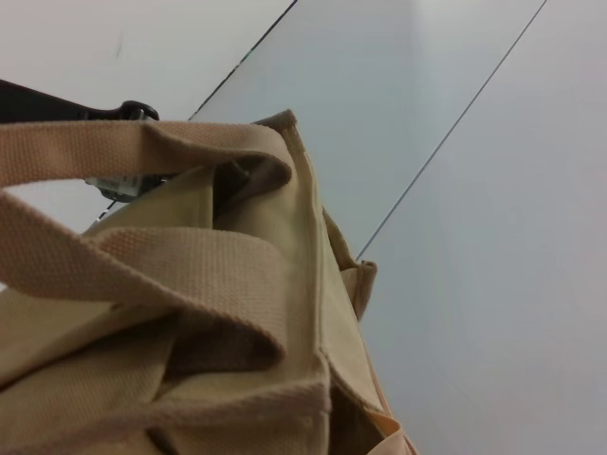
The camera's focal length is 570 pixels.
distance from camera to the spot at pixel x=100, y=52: 78 cm
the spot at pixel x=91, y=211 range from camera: 85 cm
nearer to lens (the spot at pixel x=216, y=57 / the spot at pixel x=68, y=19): the spot at pixel x=68, y=19
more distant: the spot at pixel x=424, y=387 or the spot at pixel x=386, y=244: the spot at pixel x=386, y=244
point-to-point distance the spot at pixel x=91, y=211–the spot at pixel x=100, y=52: 23 cm
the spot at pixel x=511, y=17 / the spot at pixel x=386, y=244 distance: 41 cm
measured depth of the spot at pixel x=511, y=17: 86 cm
